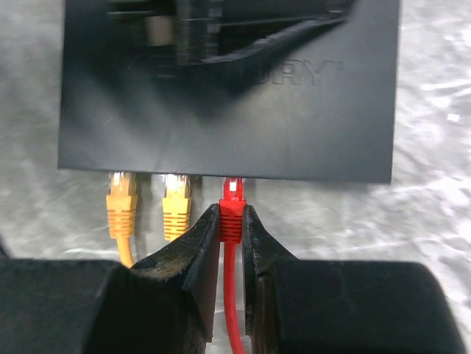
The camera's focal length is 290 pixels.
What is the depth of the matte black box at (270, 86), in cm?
13.5
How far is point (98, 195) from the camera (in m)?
0.164
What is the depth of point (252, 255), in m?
0.083
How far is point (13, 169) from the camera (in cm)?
16.6
